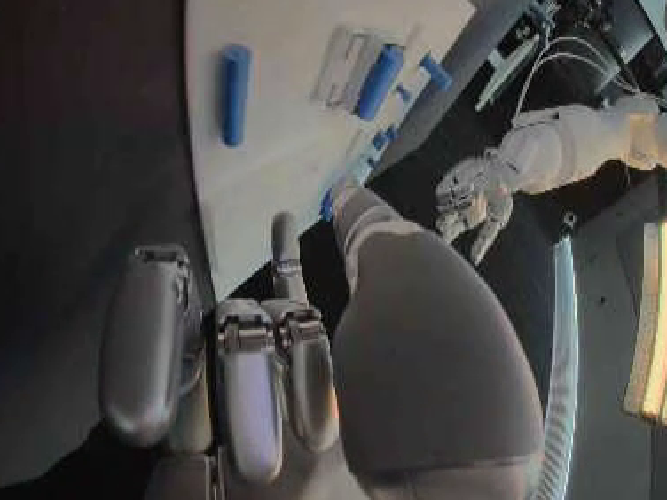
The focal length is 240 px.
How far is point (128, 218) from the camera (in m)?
0.11
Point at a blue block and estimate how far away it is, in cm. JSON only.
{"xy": [235, 59], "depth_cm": 8.8}
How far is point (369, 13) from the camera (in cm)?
13.9
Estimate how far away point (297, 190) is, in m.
0.29
